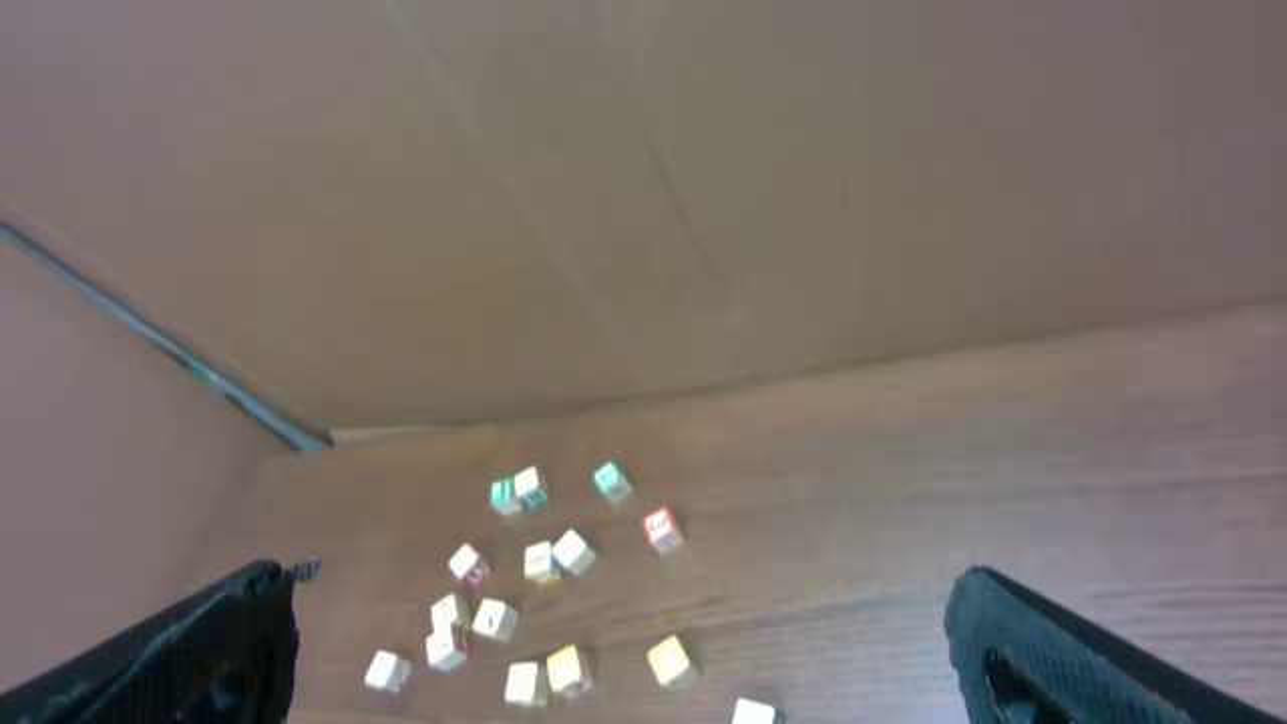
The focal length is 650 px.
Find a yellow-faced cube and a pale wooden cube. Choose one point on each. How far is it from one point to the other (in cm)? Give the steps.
Yellow-faced cube: pixel (668, 656), depth ≈ 56.5 cm
Pale wooden cube: pixel (525, 684), depth ≈ 60.7 cm
Offset in the image plane ≈ 13.9 cm
Depth offset = 60.7 − 56.5 = 4.2 cm
Distance = √(offset in the image plane² + depth offset²) = √(13.9² + 4.2²) = 14.5 cm
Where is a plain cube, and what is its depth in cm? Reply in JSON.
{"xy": [574, 554], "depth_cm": 67.7}
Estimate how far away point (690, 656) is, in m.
0.588
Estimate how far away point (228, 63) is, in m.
0.561
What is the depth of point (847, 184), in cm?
54.0
